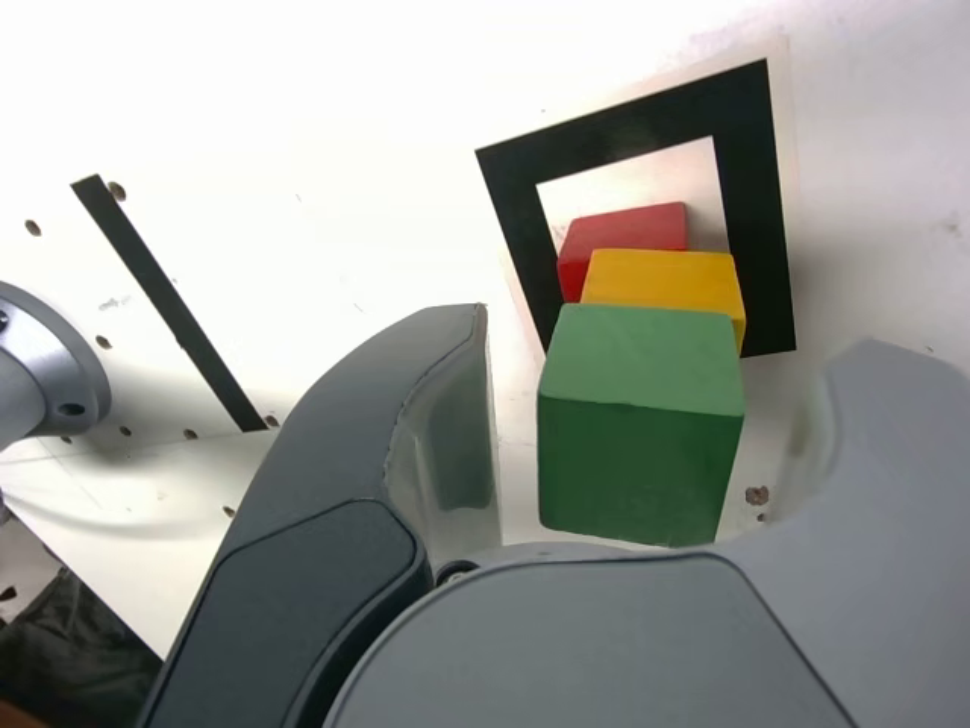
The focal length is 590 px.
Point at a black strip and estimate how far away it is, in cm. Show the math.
Pixel: (93, 193)
Endpoints: (83, 179), (254, 429)
Apparent size = sqrt((254 - 83)^2 + (429 - 179)^2) = 303 px
Actual size ≈ 14.9 cm
Distance = focal length * actual size / apparent size = 590 * 14.9 / 303 = 29.0 cm
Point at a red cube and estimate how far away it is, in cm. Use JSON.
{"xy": [658, 226], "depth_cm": 19.5}
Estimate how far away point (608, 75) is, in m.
0.190
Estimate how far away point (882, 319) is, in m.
0.212
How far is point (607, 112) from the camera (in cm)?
19.7
